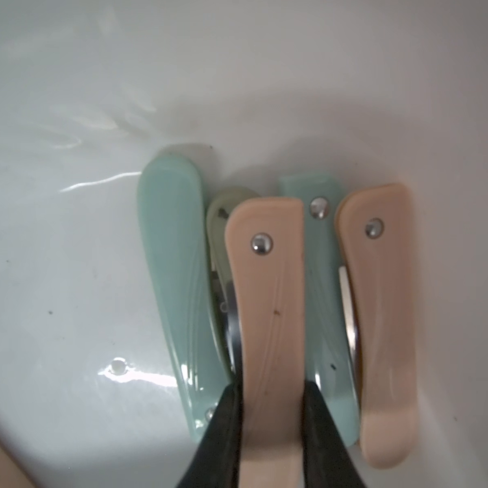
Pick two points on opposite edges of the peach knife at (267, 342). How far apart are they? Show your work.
Actual span ~ 1.9 cm
Edge pixels: (240, 342), (304, 342)
Span in the image = 304 - 240 = 64 px
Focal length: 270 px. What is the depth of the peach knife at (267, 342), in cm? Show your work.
Distance = focal length * actual span / span in the image = 270 * 1.9 / 64 = 8.0 cm
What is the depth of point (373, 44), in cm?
8.8
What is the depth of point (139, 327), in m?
0.103
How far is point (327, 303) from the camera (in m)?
0.091
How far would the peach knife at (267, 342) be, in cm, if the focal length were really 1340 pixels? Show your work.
Distance = focal length * actual span / span in the image = 1340 * 1.9 / 64 = 39.8 cm
